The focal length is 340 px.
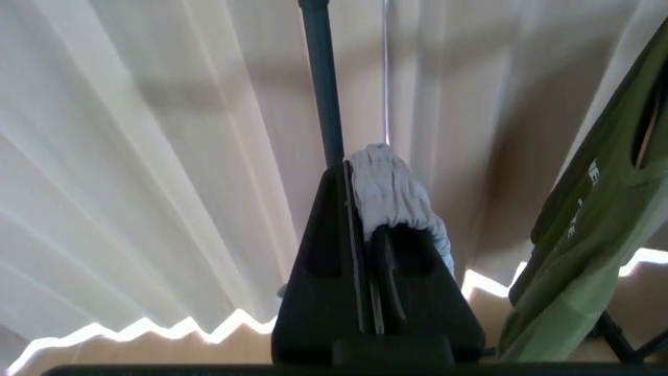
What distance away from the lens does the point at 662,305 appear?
3.391 feet

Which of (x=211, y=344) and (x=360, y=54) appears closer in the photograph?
(x=360, y=54)

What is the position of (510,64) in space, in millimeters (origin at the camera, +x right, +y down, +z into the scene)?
(284, -196, 530)

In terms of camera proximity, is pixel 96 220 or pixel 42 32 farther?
pixel 96 220

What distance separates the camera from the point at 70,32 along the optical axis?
44.7cm

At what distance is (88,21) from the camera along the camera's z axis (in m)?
0.438

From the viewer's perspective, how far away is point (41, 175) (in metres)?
0.614

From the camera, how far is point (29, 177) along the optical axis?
613 millimetres

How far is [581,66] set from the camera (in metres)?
0.541

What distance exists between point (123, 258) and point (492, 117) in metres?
0.876

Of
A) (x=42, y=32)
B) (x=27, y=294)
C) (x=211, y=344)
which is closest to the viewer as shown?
(x=42, y=32)

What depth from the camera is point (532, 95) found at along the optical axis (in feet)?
1.896

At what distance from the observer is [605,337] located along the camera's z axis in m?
0.983

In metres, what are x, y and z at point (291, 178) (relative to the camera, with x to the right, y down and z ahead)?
(-0.077, -0.020, 0.663)

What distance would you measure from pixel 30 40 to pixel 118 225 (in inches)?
15.73

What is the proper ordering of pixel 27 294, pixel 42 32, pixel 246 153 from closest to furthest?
pixel 42 32
pixel 246 153
pixel 27 294

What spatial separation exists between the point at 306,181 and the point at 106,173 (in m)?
0.372

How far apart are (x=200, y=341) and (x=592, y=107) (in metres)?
1.262

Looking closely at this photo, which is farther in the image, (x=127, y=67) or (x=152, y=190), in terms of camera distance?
(x=152, y=190)

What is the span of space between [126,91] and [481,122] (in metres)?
0.594

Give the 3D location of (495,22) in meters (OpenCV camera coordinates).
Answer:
(0.234, -0.237, 0.478)

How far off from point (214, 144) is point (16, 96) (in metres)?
0.290

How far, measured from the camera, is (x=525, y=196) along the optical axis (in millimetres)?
773
